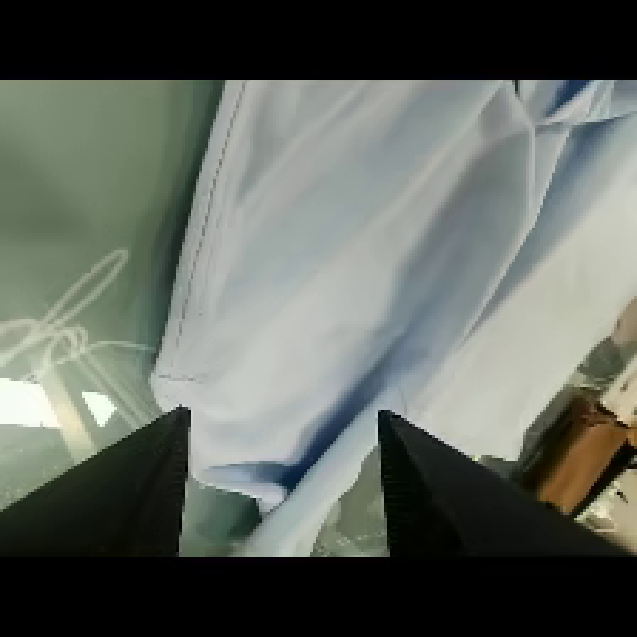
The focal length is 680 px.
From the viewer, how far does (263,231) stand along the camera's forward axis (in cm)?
22.1

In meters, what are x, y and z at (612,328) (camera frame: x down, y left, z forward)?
(-0.001, -0.309, 0.667)

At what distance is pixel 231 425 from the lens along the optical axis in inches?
10.74

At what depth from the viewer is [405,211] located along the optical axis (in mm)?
276

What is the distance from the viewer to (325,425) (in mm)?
335

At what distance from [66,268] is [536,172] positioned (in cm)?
25.4

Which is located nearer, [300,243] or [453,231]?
[300,243]

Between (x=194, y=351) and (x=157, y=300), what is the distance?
0.030 meters

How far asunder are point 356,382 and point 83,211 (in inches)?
7.52

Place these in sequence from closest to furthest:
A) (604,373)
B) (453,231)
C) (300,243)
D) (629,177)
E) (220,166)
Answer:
(220,166)
(300,243)
(453,231)
(629,177)
(604,373)

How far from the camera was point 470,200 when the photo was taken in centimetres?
31.1

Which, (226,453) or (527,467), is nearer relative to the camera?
(226,453)

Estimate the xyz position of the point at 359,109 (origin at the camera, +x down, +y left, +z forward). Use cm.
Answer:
(-7.1, -2.0, 22.1)

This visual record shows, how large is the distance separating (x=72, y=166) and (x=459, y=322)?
0.252 metres

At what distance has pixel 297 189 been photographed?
0.725 ft

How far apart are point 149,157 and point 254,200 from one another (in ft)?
0.145

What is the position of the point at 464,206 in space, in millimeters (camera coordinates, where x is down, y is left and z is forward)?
(-56, -76, 310)

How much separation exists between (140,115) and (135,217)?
0.028m

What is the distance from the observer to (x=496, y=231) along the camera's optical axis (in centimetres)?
34.9

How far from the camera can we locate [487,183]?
0.313 meters

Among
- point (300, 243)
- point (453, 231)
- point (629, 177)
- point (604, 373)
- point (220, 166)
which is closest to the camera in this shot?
point (220, 166)

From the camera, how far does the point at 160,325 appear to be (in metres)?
0.211

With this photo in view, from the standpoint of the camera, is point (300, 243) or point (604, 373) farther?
point (604, 373)
